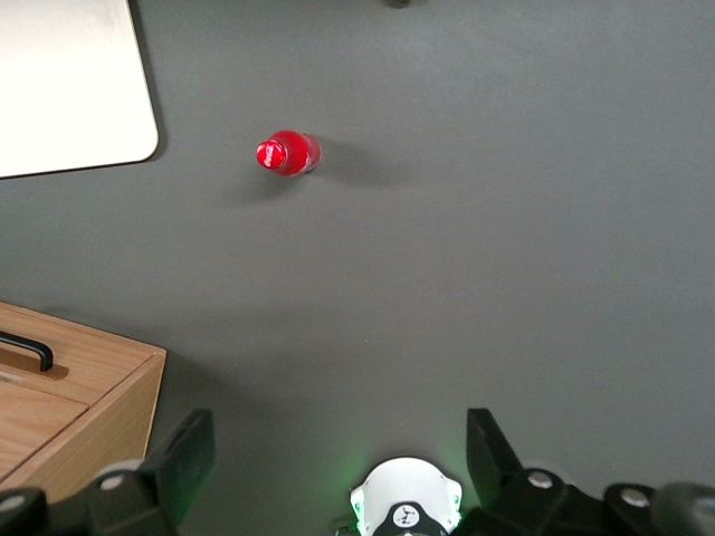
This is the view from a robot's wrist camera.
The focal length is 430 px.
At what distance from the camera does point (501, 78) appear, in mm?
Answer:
Close to 559 millimetres.
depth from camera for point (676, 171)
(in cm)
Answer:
It's about 58.1 centimetres away.
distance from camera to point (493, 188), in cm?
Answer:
Estimated at 59.5 centimetres.
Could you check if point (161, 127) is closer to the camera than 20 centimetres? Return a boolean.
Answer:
false
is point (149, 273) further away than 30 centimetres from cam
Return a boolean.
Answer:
true
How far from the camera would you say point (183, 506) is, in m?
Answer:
It's roughly 0.116 metres from the lens.
